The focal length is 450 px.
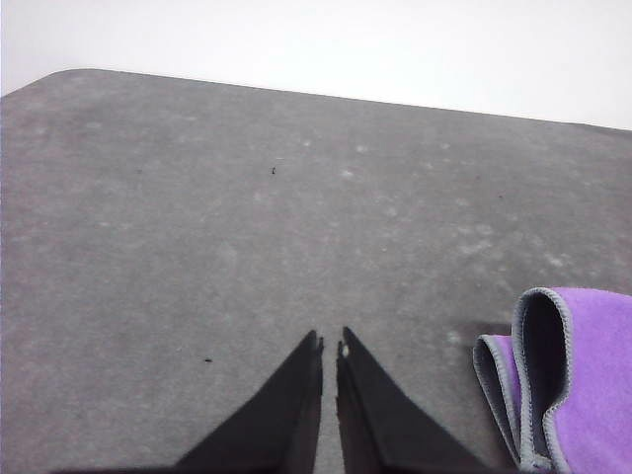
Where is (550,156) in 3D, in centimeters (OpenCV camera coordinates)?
(29.1, -10.5, 59.2)

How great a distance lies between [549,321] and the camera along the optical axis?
25.5cm

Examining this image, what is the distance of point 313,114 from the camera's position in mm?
632

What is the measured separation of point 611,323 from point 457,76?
1.734 ft

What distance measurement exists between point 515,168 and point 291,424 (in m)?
0.533

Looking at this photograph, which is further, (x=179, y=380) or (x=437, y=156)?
(x=437, y=156)

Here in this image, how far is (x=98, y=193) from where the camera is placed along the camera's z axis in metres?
0.391

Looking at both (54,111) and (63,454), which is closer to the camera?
(63,454)

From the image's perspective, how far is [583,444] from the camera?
0.220m

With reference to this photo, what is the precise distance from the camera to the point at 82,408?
22.3 centimetres

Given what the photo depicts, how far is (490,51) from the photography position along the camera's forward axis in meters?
0.664

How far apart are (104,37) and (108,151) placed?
1.013 feet

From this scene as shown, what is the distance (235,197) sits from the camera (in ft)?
1.356

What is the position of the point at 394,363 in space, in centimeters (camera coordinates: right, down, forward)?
(3.9, 7.6, 26.9)

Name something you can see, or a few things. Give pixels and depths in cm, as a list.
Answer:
- folded cloth (579,385): 23.5 cm

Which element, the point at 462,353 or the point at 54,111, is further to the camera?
the point at 54,111

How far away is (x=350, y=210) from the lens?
0.416m

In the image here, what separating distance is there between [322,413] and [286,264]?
12.9 cm
